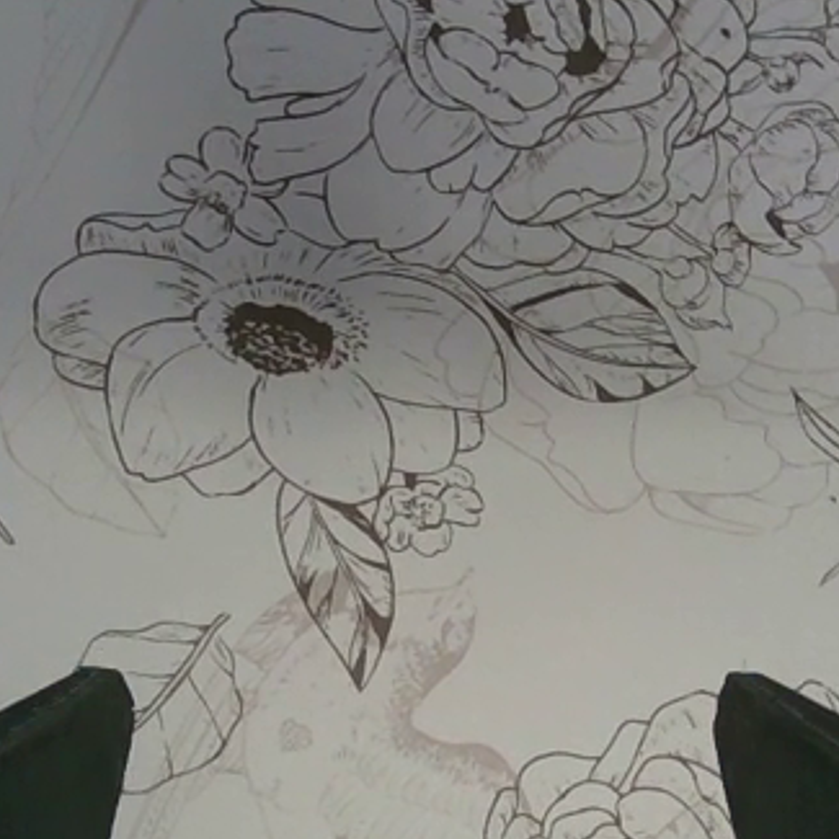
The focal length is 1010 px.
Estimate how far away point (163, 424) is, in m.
0.22
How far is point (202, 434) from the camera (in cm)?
22.2
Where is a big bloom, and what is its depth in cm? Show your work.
Position in the image: (243, 360)
Endpoints: (42, 339), (501, 396)
Size in the image = √((501 − 42)² + (396 − 339)²) = 463 px
True size ≈ 9.9 cm
Depth = focal length × true size / size in the image = 1010 × 9.9 / 463 = 21.6 cm
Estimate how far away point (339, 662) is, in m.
0.24
